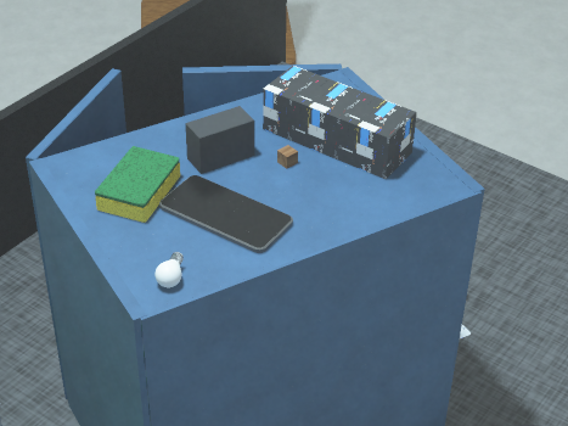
the point at x=164, y=100 vs the cube @ x=287, y=156 closest: the cube @ x=287, y=156
farther item, the box @ x=338, y=121 vs the point at x=507, y=386: the point at x=507, y=386
distance between the cube @ x=287, y=156 and the bulb @ x=169, y=270: 26 cm
viewer distance to the bulb @ x=169, y=270: 121 cm
lens-to-point at x=82, y=358 distance: 150 cm
farther of the point at x=41, y=178 and the point at x=457, y=390: the point at x=457, y=390
straight-line distance the box @ x=338, y=121 to the point at x=41, y=178: 37 cm
